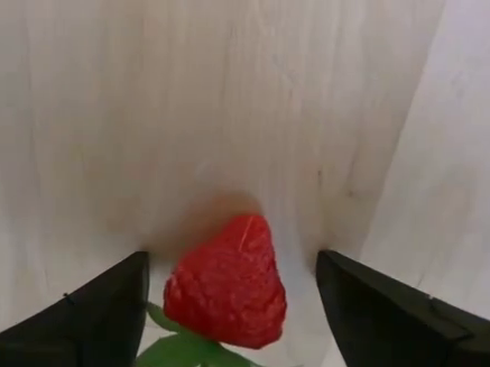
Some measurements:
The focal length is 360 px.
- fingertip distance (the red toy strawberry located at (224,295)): 1.6 centimeters
